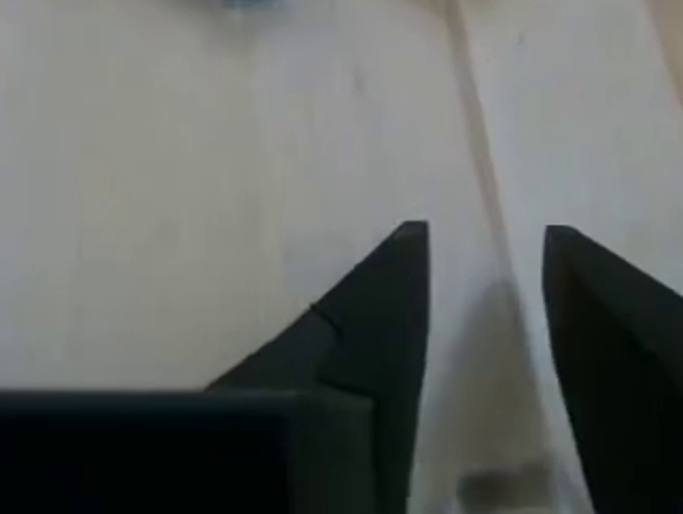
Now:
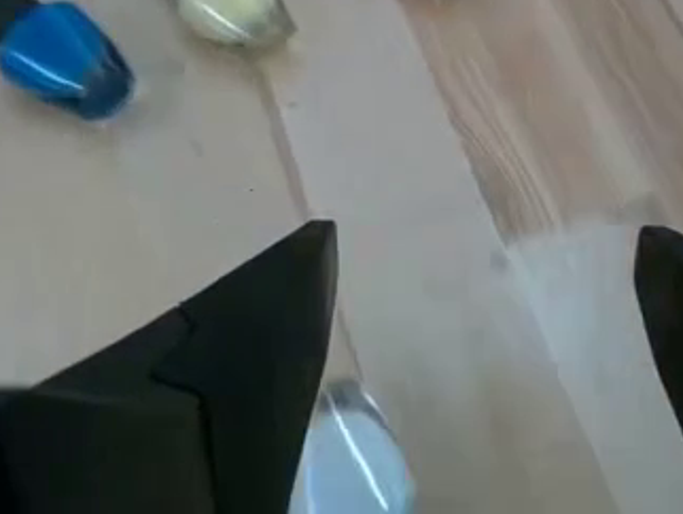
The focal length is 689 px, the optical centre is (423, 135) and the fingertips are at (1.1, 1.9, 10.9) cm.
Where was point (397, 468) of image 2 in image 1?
out of view
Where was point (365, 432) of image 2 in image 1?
out of view
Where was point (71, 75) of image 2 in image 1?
out of view
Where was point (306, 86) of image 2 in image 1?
[506, 34]
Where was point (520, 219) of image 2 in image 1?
out of view
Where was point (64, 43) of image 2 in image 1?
out of view
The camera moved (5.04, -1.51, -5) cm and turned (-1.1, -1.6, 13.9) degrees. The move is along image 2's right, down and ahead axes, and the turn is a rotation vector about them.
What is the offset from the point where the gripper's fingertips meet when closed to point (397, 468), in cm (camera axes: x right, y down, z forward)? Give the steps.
Match in image 1: out of view, so can't triangulate
Depth by eye ≈ 15.4 cm
Right of the camera = (x - centre x) * depth / focal length = (397 - 423) * 15.4 / 689 = -0.6 cm
Down from the camera = (y - centre y) * depth / focal length = (468 - 135) * 15.4 / 689 = 7.4 cm
Offset = (right, down, depth) - fingertips = (-0.6, 7.4, 15.4) - (1.1, 1.9, 10.9) = (-1.7, 5.5, 4.5) cm
Between the fingers? no
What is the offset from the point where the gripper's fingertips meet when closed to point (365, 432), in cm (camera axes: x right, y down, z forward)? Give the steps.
Match in image 1: out of view, so can't triangulate
Depth by eye ≈ 15.7 cm
Right of the camera = (x - centre x) * depth / focal length = (365 - 423) * 15.7 / 689 = -1.3 cm
Down from the camera = (y - centre y) * depth / focal length = (432 - 135) * 15.7 / 689 = 6.8 cm
Offset = (right, down, depth) - fingertips = (-1.3, 6.8, 15.7) - (1.1, 1.9, 10.9) = (-2.4, 4.9, 4.8) cm
Between the fingers? no
